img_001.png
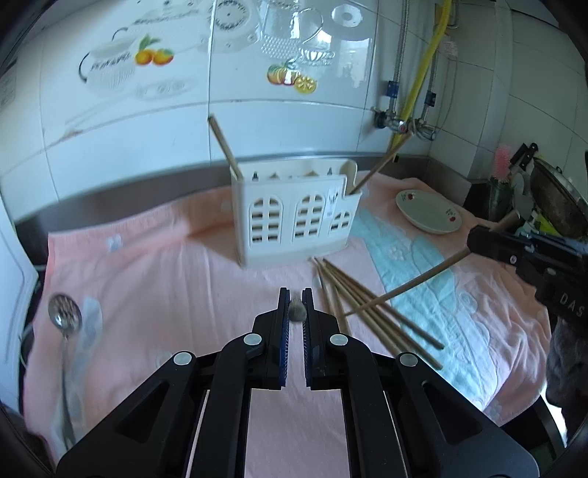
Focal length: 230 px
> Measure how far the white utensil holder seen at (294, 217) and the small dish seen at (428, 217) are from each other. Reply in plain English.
The estimated distance from the small dish seen at (428, 217) to the white utensil holder seen at (294, 217) is 39.0 cm.
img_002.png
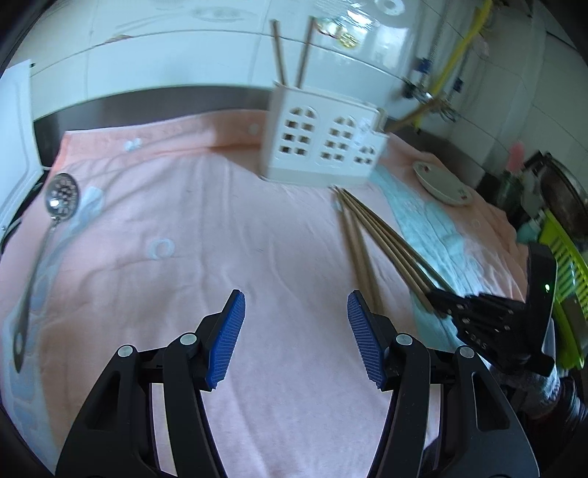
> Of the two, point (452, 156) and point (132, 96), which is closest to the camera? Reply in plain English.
Out of point (452, 156) and point (132, 96), closest to the camera is point (132, 96).
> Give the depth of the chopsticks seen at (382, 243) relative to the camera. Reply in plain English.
The chopsticks seen at (382, 243) have a depth from the camera of 27.9 cm.
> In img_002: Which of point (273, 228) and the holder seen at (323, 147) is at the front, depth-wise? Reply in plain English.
Of point (273, 228) and the holder seen at (323, 147), the lower depth value goes to point (273, 228).
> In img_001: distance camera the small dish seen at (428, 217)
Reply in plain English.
From the lens, the small dish seen at (428, 217) is about 49.9 cm away.
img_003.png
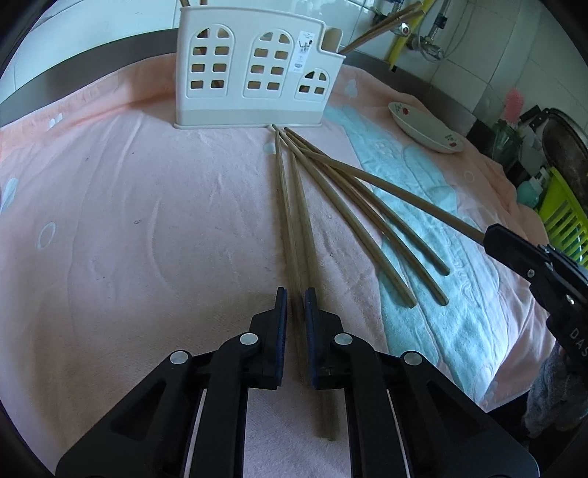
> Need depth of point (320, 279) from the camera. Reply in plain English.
In camera coordinates, point (320, 279) has a depth of 14.3 cm.
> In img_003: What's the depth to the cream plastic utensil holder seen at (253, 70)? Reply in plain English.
From the lens, the cream plastic utensil holder seen at (253, 70) is about 18.2 cm away.
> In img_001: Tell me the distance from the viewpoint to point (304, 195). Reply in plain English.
The z-distance from the camera to point (304, 195) is 28.6 cm.
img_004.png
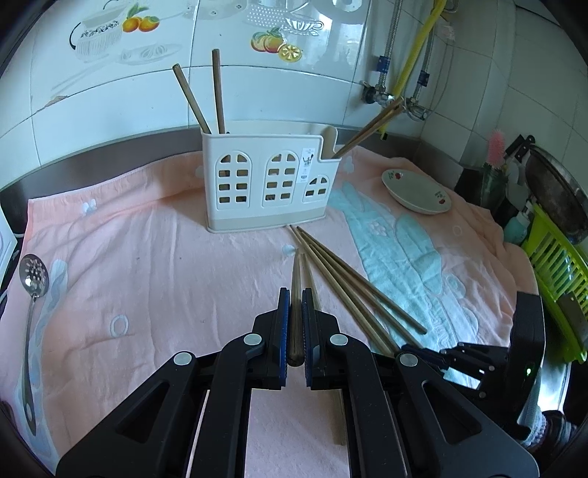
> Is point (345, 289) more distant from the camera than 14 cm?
Yes
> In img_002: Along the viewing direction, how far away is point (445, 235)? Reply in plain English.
Seen from the camera, point (445, 235) lies at a depth of 34.8 cm.
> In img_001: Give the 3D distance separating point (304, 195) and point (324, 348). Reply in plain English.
The 3D distance between point (304, 195) and point (324, 348) comes to 22.9 cm.
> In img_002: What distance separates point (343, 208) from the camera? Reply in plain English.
Point (343, 208) is at a depth of 31.9 cm.
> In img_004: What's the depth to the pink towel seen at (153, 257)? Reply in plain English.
Seen from the camera, the pink towel seen at (153, 257) lies at a depth of 25.1 cm.
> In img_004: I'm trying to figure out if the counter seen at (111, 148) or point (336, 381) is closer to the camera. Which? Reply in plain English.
Between the counter seen at (111, 148) and point (336, 381), the one more in the foreground is point (336, 381).
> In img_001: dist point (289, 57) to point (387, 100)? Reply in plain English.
A straight line from point (289, 57) to point (387, 100) would be 26.5 cm long.
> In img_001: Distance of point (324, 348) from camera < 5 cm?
No
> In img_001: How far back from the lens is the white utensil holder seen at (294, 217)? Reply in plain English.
The z-distance from the camera to the white utensil holder seen at (294, 217) is 30.3 cm.
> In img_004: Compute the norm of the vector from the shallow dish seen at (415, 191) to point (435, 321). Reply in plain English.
The 3D distance between the shallow dish seen at (415, 191) and point (435, 321) comes to 36.1 cm.
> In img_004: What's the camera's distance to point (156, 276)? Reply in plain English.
Point (156, 276) appears at a camera distance of 23.1 cm.
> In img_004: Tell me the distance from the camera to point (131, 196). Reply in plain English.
The picture puts point (131, 196) at a depth of 29.6 cm.
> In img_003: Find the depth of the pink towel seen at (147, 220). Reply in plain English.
The z-distance from the camera to the pink towel seen at (147, 220) is 13.4 cm.
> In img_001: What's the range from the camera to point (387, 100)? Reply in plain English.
Judging by eye, point (387, 100) is 43.6 cm from the camera.
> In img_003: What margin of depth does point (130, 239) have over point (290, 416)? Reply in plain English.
How much farther point (130, 239) is than point (290, 416) from the camera: 3.3 cm.
